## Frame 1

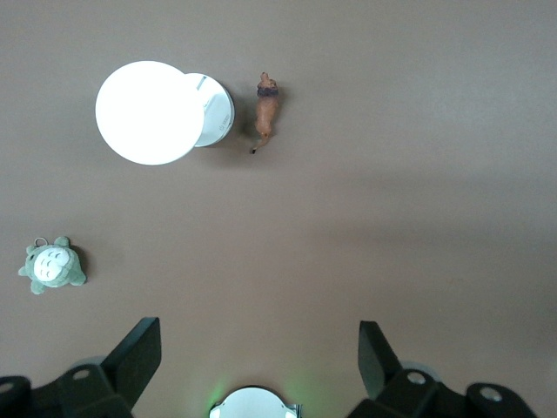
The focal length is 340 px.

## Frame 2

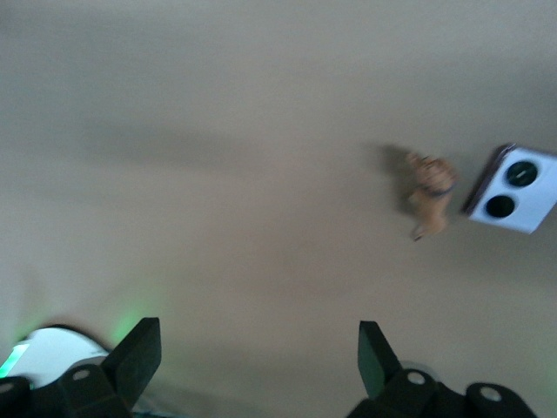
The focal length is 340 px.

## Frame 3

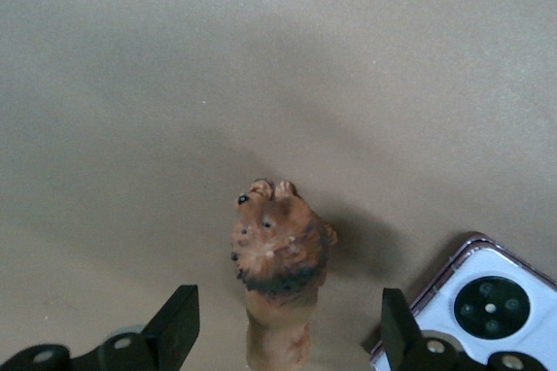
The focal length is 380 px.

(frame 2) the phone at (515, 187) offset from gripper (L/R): right by 25.0 centimeters
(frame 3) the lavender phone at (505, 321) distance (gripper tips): 9.4 centimeters
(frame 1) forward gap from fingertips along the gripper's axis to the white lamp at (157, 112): 22.4 centimeters
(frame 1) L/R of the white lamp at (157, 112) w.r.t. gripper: left
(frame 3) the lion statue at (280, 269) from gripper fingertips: 6.2 centimeters
